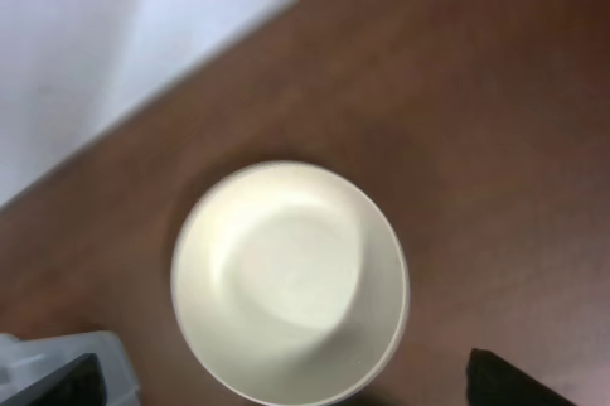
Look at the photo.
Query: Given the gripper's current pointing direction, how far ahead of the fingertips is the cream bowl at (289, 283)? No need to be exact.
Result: 0.26 m
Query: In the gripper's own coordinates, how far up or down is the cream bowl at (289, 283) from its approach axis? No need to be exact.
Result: down by 0.14 m
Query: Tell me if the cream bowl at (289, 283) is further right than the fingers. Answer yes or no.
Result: yes
